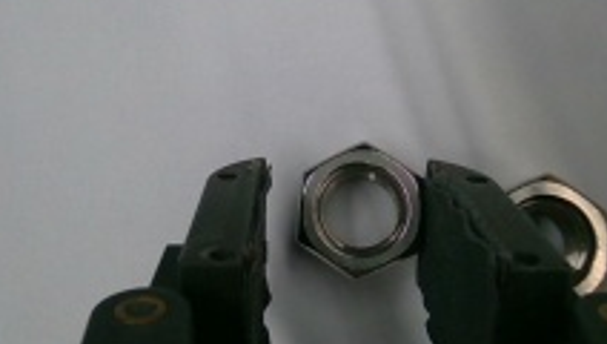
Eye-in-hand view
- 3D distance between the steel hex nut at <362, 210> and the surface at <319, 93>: 0.024 meters
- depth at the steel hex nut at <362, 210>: 0.118 meters
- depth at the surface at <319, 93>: 0.122 meters
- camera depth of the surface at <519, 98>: 0.119 meters
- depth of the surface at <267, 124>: 0.122 meters
